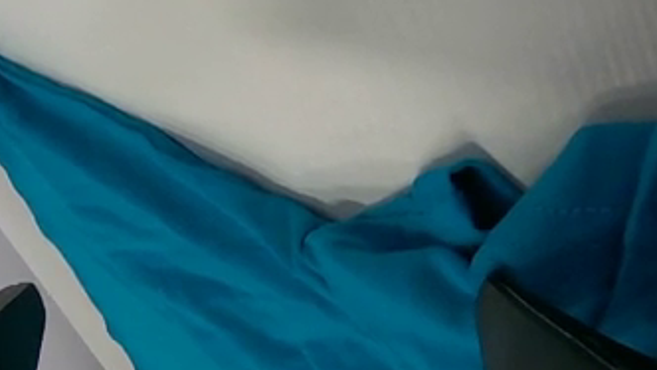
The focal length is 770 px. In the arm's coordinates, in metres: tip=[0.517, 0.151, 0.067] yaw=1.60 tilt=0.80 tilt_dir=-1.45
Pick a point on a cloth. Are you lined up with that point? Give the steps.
Cloth: at (303, 341)
Where the gripper would land if lowered vertically: (421, 155)
Error right in the picture: about -0.031 m
Error up in the picture: about -0.139 m
Picture right, in the arm's axes = (cos(yaw), sin(yaw)) = (cos(1.60), sin(1.60)) = (-0.029, 1.000)
Picture up, in the arm's axes = (-sin(yaw), cos(yaw)) = (-1.000, -0.029)
Move = error right * picture right + error up * picture up = -0.031 * (-0.029, 1.000) + (-0.139) * (-1.000, -0.029) = (0.140, -0.027) m
New position = tip + move = (0.517, 0.151) + (0.140, -0.027) = (0.657, 0.124) m
Distance to move = sqrt(0.140^2 + (-0.027)^2) = 0.143 m
Lined up (within 0.02 m)? 0.143 >= 0.02, so no
